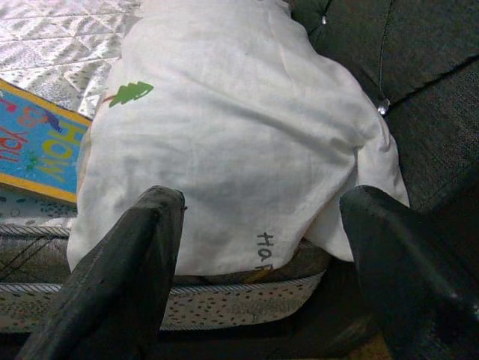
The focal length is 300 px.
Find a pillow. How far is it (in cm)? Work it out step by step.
Location: (223, 110)
Edges: (87, 137), (391, 137)
Span in pixels = 391 − 87 = 304 px
Physical span ≈ 29.5 cm
Depth = focal length × physical span / span in pixels = 300 × 29.5 / 304 = 29.1 cm
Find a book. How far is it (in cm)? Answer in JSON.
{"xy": [42, 133], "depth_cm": 36.7}
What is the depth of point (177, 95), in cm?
29.2
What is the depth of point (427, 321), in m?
0.061
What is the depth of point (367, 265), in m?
0.087
